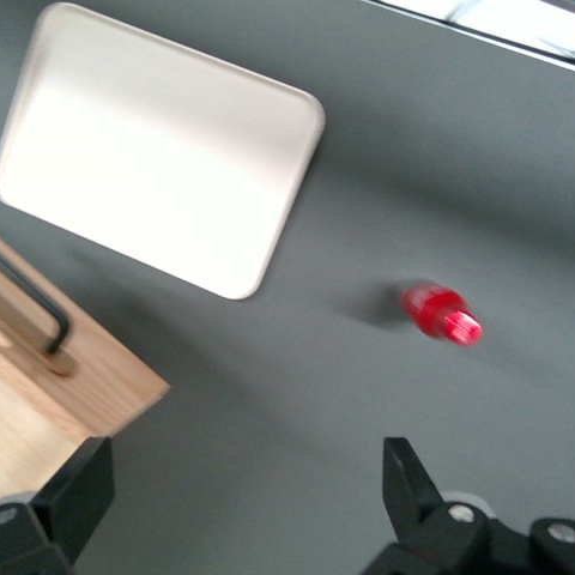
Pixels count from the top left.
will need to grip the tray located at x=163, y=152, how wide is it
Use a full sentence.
For the tray located at x=163, y=152, the width is 0.273 meters.
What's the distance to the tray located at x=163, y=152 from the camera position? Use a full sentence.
The scene depth at the tray located at x=163, y=152 is 0.594 meters.
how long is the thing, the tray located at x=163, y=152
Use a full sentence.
At full length, the tray located at x=163, y=152 measures close to 0.394 meters.
